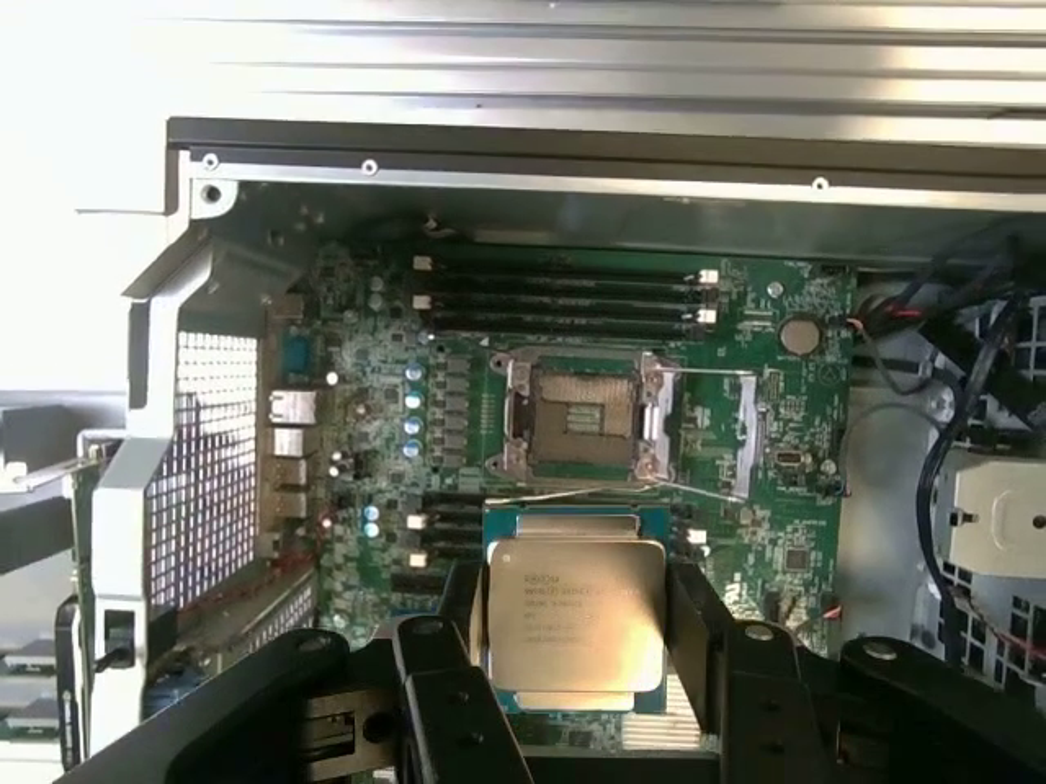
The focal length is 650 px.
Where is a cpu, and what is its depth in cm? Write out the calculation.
Location: (576, 614)
Edge pixels: (568, 710), (573, 506)
Size in pixels = sqrt((573 - 568)**2 + (710 - 506)**2) = 204 px
Physical size ~ 4.4 cm
Distance from the camera = focal length * physical size / size in pixels = 650 * 4.4 / 204 = 14.0 cm
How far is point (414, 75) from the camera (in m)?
0.199
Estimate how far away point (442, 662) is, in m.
0.095
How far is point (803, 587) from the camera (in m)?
0.354
